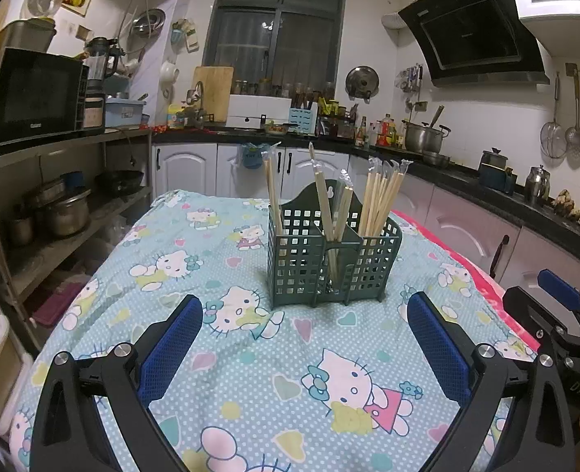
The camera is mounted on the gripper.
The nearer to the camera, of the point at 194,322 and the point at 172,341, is the point at 172,341.
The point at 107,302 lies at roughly 27.6 cm from the camera.
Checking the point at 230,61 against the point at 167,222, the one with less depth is the point at 167,222.
